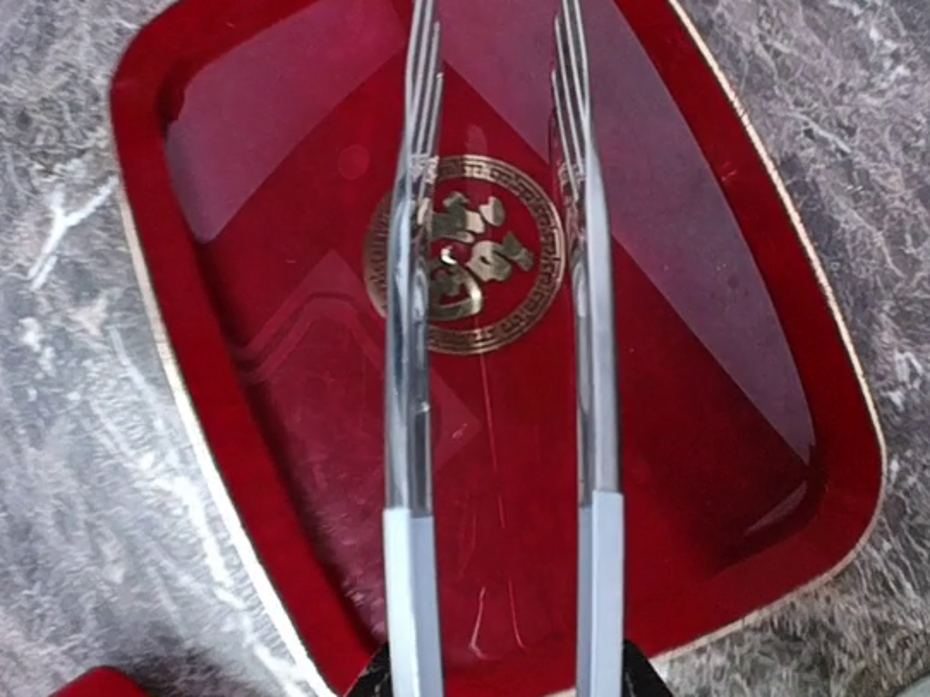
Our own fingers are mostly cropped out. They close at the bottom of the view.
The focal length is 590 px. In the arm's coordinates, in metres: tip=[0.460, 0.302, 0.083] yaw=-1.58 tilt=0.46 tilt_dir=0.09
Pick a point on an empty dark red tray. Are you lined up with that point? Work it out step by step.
Empty dark red tray: at (694, 299)
Spot straight below the gripper: (519, 560)
Offset right in the image ~ 0.047 m
Offset up in the image ~ 0.071 m
Image right, in the arm's axes = (cos(yaw), sin(yaw)) = (cos(-1.58), sin(-1.58)) = (-0.009, -1.000)
Image up, in the arm's axes = (-sin(yaw), cos(yaw)) = (1.000, -0.009)
Move = offset right * image right + offset up * image up = 0.047 * (-0.009, -1.000) + 0.071 * (1.000, -0.009) = (0.071, -0.048) m
Goal = tip + move = (0.460, 0.302) + (0.071, -0.048) = (0.531, 0.254) m
Length of the move = sqrt(0.071**2 + (-0.048)**2) = 0.086 m
Lined up (within 0.02 m)? 0.086 >= 0.02, so no
